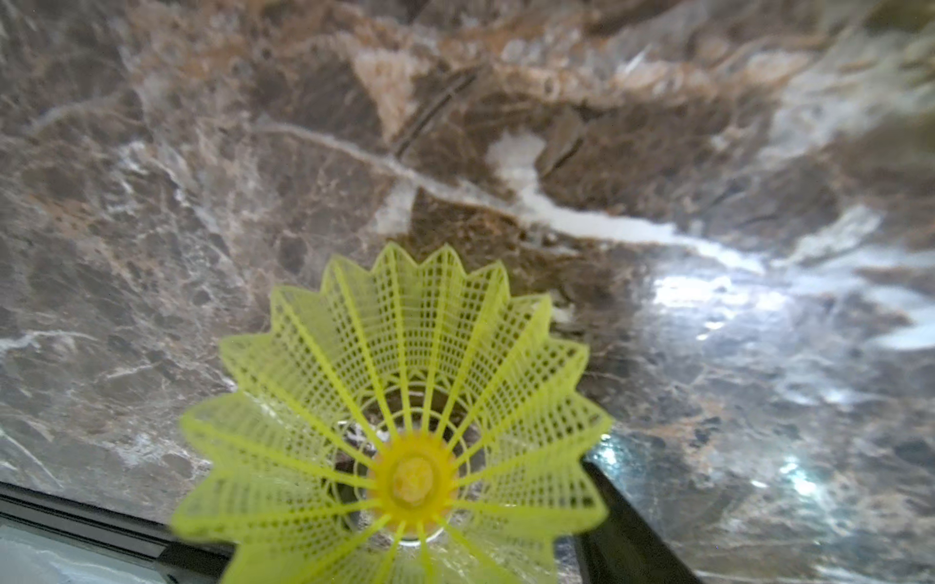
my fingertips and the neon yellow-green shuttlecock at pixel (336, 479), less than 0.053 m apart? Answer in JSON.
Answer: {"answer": true}
